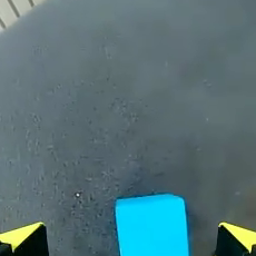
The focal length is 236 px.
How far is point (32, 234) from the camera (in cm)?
9.3
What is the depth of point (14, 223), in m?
0.118
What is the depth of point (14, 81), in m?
0.131
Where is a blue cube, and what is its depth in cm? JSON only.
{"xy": [151, 230], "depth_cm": 9.3}
